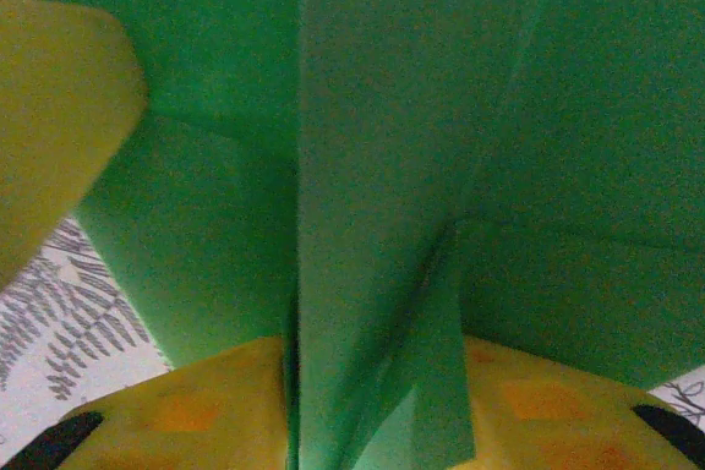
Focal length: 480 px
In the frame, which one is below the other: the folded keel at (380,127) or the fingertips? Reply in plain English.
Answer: The fingertips appear below the folded keel at (380,127) in the frame.
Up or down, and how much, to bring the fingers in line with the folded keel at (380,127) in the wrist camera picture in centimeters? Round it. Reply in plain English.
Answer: Should be 5 cm up.
